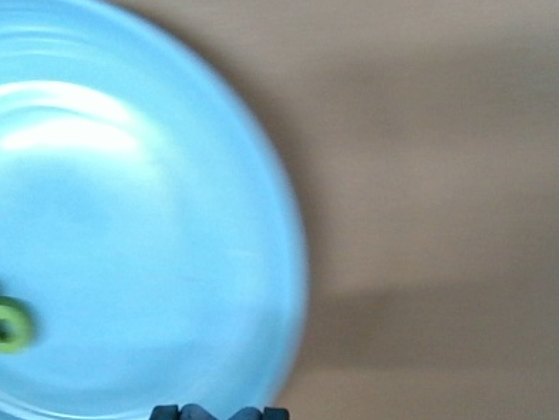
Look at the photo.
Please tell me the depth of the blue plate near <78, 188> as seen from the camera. About 21.3 centimetres
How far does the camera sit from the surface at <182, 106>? About 19.7 centimetres
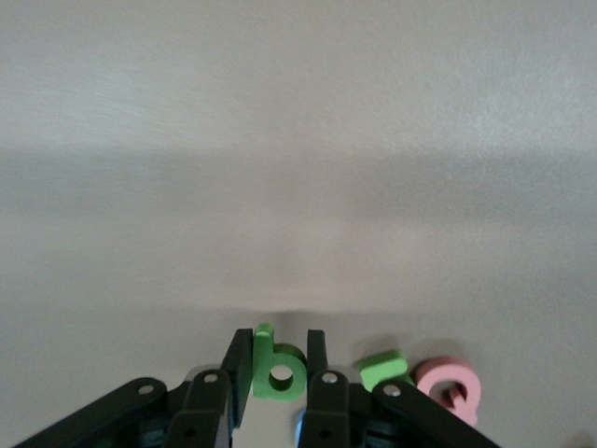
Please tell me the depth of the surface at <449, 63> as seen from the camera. About 15.3 centimetres
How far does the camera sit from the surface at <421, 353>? About 18.1 centimetres
